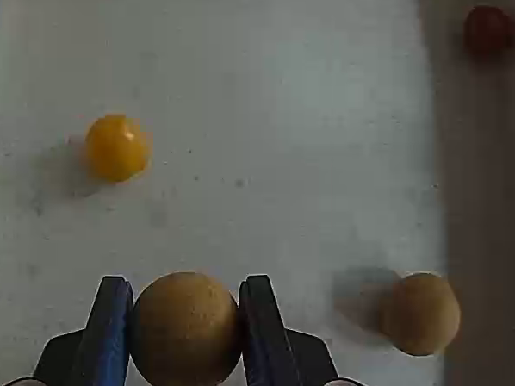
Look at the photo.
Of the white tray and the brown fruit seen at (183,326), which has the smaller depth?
the brown fruit
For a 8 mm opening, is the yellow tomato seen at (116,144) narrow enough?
nope
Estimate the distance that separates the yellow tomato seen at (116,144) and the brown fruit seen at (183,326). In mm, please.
67 mm
